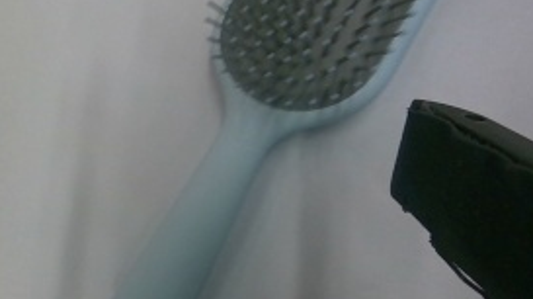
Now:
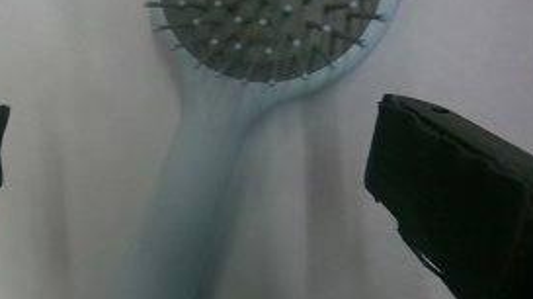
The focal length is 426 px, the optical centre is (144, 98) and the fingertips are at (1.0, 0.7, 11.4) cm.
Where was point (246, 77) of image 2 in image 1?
[274, 103]
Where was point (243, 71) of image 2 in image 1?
[271, 98]
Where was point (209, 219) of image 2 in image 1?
[224, 225]
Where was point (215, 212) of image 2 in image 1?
[231, 218]
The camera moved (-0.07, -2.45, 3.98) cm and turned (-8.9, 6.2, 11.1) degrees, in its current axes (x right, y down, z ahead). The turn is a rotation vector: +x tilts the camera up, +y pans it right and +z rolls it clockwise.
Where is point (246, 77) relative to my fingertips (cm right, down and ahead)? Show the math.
Match in image 1: (274, 103)
Lens distortion: small
With the camera's turn undone = (274, 103) rotated by (8.9, -6.2, -11.1) degrees = (219, 17)
Disparity in y = 17 - 77 = -60 px
Pixels from centre = 17 - 98 = -81 px
Depth = (focal length * move down - pixels from centre * move ahead) / disparity = (426 * (-2.45) - (-81) * 3.98) / (-60) = (-1043.7 - (-322.38)) / (-60) = -721.32 / (-60) = 12.0 cm
Right of the camera = (x - centre x) * depth / focal length = (246 - 144) * 12.0 / 426 = 2.9 cm
Down from the camera = (y - centre y) * depth / focal length = (77 - 98) * 12.0 / 426 = -0.6 cm
Offset = (right, down, depth) - fingertips = (2.9, -0.6, 12.0) - (1.0, 0.7, 11.4) = (1.9, -1.3, 0.6) cm
Between the fingers? maybe
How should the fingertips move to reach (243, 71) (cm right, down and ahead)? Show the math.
Match in image 1: (271, 98)
Lens distortion: small
With the camera's turn undone = (271, 98) rotated by (8.9, -6.2, -11.1) degrees = (215, 13)
Disparity in y = 13 - 71 = -58 px
Pixels from centre = 13 - 98 = -85 px
Depth = (focal length * move down - pixels from centre * move ahead) / disparity = (426 * (-2.45) - (-85) * 3.98) / (-58) = (-1043.7 - (-338.3)) / (-58) = -705.4 / (-58) = 12.2 cm
Right of the camera = (x - centre x) * depth / focal length = (243 - 144) * 12.2 / 426 = 2.8 cm
Down from the camera = (y - centre y) * depth / focal length = (71 - 98) * 12.2 / 426 = -0.8 cm
Offset = (right, down, depth) - fingertips = (2.8, -0.8, 12.2) - (1.0, 0.7, 11.4) = (1.8, -1.5, 0.8) cm
Between the fingers? maybe
